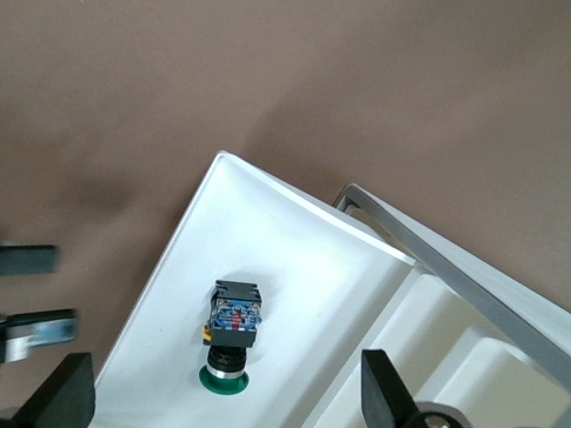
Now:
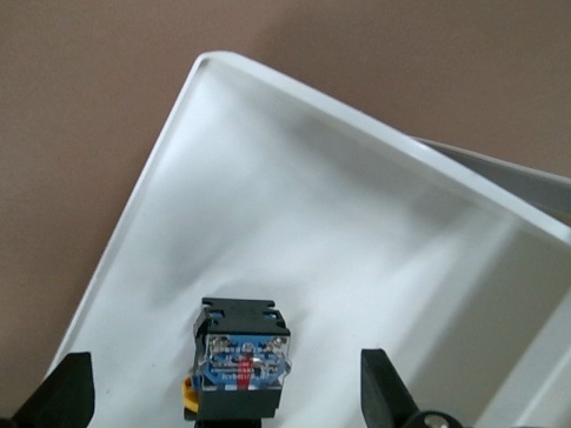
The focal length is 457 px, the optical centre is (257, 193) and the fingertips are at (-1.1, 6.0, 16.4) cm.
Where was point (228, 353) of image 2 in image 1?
[227, 309]
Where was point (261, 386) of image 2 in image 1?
[245, 329]
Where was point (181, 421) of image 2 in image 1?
[201, 346]
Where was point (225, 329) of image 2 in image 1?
[227, 296]
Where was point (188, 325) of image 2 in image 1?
[207, 295]
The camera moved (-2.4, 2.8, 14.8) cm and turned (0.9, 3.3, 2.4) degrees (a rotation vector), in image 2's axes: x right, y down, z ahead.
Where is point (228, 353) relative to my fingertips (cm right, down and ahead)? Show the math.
Match in image 1: (227, 309)
Lens distortion: small
Without the rotation = (227, 309) rotated by (-0.9, -3.3, -2.4) degrees = (205, 319)
Disparity in y = 319 − 353 = -34 px
Pixels from centre = 319 − 193 = 126 px
Depth = (focal length × move down − pixels from centre × move ahead) / disparity = (457 × 2.8 − 126 × 14.8) / (-34) = (1279.6 − 1864.8) / (-34) = -585.2 / (-34) = 17.2 cm
Right of the camera = (x − centre x) × depth / focal length = (228 − 257) × 17.2 / 457 = -1.1 cm
Down from the camera = (y − centre y) × depth / focal length = (353 − 193) × 17.2 / 457 = 6.0 cm
From the fingertips = (right, down, depth) − fingertips = (-1.1, 6.0, 17.2) − (-1.1, 6.0, 16.4) = (0.0, 0.0, 0.8) cm
Would the fingertips close on that exact spot? maybe
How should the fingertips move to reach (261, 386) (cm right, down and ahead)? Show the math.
Match in image 1: (245, 329)
Lens distortion: small
Without the rotation = (245, 329) rotated by (-0.9, -3.3, -2.4) degrees = (224, 338)
Disparity in y = 338 − 386 = -48 px
Pixels from centre = 338 − 193 = 145 px
Depth = (focal length × move down − pixels from centre × move ahead) / disparity = (457 × 2.8 − 145 × 14.8) / (-48) = (1279.6 − 2146) / (-48) = -866.4 / (-48) = 18.1 cm
Right of the camera = (x − centre x) × depth / focal length = (261 − 257) × 18.1 / 457 = 0.2 cm
Down from the camera = (y − centre y) × depth / focal length = (386 − 193) × 18.1 / 457 = 7.6 cm
From the fingertips = (right, down, depth) − fingertips = (0.2, 7.6, 18.1) − (-1.1, 6.0, 16.4) = (1.3, 1.6, 1.7) cm
Would the fingertips close on that exact spot? no
